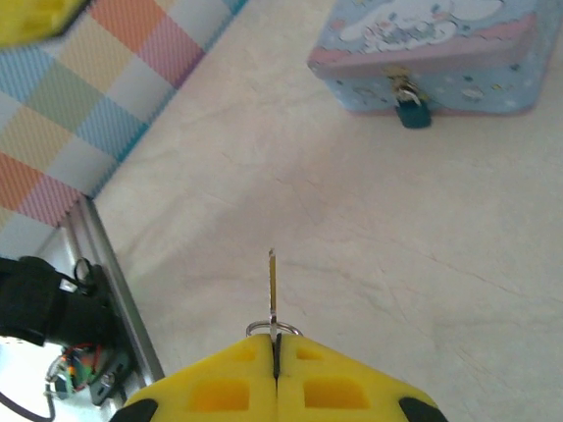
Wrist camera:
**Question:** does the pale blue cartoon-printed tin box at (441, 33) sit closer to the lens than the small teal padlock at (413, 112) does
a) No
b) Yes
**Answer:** b

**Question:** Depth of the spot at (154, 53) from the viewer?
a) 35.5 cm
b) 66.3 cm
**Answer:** b

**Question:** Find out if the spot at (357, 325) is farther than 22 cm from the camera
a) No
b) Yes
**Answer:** b

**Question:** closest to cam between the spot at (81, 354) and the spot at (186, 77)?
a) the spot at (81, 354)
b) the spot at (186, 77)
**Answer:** a

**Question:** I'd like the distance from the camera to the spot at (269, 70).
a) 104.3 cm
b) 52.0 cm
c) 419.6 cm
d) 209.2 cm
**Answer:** b

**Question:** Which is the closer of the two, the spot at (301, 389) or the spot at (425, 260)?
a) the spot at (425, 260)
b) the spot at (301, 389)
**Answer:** b

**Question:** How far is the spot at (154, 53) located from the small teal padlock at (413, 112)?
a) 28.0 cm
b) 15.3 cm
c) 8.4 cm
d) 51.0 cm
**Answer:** d

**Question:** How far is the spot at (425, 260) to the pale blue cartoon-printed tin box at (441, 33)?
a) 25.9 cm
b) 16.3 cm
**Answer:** b

